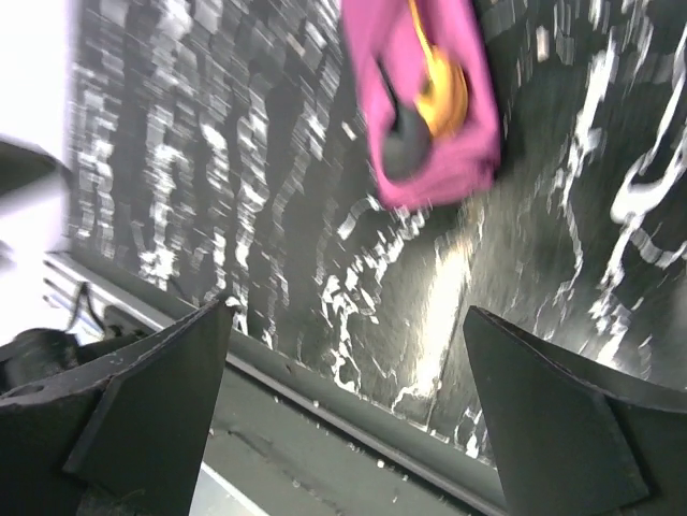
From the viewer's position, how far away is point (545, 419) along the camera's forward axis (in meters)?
0.09

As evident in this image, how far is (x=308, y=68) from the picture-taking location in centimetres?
33.3

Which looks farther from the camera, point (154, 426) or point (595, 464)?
point (154, 426)

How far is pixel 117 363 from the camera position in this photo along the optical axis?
0.306 ft

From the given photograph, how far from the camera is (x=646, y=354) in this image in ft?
0.72

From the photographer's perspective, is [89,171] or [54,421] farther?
[89,171]

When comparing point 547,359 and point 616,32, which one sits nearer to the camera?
point 547,359

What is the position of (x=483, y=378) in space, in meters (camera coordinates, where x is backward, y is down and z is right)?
(-0.133, 0.037, 0.043)

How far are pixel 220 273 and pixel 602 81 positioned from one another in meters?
0.34

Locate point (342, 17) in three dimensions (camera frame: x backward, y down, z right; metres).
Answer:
(-0.310, -0.182, -0.004)

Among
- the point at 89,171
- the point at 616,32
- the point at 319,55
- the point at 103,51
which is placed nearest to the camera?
the point at 616,32

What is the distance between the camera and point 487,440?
0.900ft

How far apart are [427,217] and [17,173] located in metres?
0.22

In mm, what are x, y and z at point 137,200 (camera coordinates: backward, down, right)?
(-494, -73, -248)

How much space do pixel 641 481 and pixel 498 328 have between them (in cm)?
6.1

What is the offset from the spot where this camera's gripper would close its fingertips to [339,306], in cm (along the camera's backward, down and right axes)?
(-18.6, 1.6, -0.5)

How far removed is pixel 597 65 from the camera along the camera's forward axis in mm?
222

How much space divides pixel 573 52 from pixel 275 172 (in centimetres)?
23.3

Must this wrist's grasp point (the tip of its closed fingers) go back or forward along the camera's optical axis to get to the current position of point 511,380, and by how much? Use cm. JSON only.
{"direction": "back", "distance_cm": 3.9}

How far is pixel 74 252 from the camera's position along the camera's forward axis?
60.2cm

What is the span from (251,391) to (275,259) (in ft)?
0.43

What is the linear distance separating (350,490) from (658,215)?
291 millimetres

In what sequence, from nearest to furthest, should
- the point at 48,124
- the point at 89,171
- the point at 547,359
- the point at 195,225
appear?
1. the point at 547,359
2. the point at 195,225
3. the point at 89,171
4. the point at 48,124

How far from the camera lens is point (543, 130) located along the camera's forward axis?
0.24 m

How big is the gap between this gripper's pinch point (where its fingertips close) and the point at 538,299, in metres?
0.15

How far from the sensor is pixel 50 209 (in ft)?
2.10

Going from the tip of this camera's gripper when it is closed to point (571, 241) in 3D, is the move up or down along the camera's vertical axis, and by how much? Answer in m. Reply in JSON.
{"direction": "up", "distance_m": 0.031}
